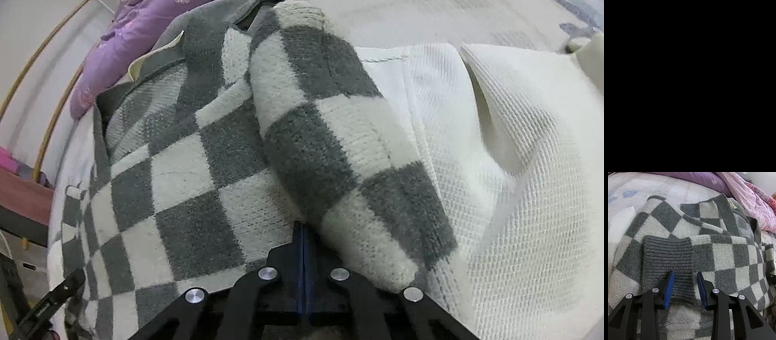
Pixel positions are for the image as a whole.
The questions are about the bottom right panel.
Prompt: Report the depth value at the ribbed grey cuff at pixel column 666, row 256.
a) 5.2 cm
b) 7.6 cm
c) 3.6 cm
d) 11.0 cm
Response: d)

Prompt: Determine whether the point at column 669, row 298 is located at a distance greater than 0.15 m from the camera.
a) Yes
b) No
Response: b)

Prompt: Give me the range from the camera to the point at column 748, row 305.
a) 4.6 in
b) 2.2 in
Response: b)

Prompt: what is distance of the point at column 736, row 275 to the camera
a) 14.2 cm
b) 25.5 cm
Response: a)

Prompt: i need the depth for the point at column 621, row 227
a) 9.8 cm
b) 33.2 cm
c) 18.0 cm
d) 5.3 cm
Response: a)

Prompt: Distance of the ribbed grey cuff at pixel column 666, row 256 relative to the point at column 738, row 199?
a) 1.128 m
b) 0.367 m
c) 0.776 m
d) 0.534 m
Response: d)

